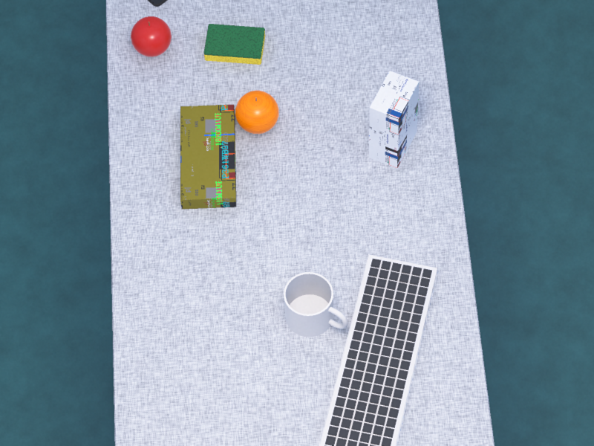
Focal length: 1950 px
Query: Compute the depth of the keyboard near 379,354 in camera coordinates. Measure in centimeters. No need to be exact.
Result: 345cm
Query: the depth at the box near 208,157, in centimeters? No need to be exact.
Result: 365cm
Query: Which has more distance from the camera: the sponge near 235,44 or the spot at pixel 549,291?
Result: The spot at pixel 549,291
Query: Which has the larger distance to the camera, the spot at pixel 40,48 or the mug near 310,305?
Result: The spot at pixel 40,48
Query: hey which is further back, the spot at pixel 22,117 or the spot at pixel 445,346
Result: The spot at pixel 22,117
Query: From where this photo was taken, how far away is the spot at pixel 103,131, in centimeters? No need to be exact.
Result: 471cm
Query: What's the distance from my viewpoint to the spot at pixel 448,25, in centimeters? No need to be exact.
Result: 484cm
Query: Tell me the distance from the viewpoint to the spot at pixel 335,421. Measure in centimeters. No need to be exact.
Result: 339cm
